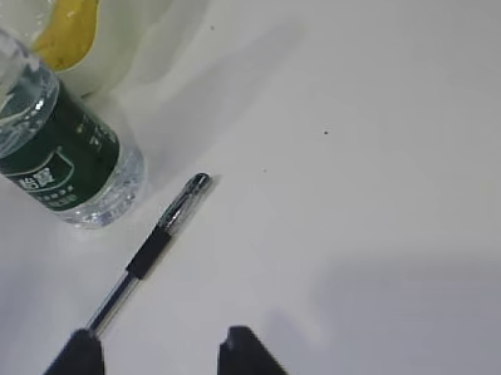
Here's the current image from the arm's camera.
Distance from the fingertips to the bottle at [23, 116]: 8.3 in.
